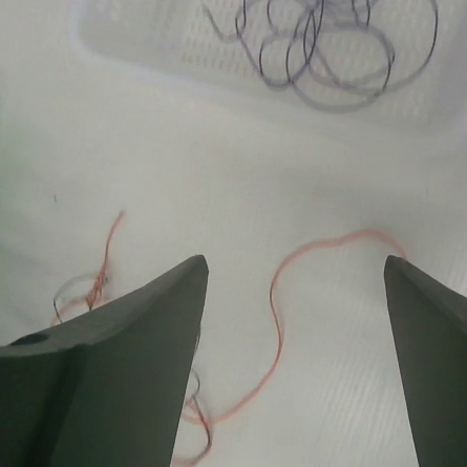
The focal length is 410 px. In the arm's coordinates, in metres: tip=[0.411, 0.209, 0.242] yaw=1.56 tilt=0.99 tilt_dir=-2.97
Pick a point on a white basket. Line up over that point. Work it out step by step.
White basket: at (140, 16)
Where the gripper would land: (366, 259)
Gap right in the image ≈ -0.245 m
Gap up in the image ≈ 0.272 m
Image right, in the arm's axes = (cos(yaw), sin(yaw)) = (cos(1.56), sin(1.56)) = (0.011, 1.000)
Image up, in the arm's axes = (-sin(yaw), cos(yaw)) = (-1.000, 0.011)
Move = gap right * image right + gap up * image up = -0.245 * (0.011, 1.000) + 0.272 * (-1.000, 0.011) = (-0.275, -0.242) m
New position = tip + move = (0.411, 0.209) + (-0.275, -0.242) = (0.136, -0.033) m
Length of the move = sqrt((-0.275)^2 + (-0.242)^2) = 0.366 m
Already lined up (within 0.02 m)? 0.366 >= 0.02, so no
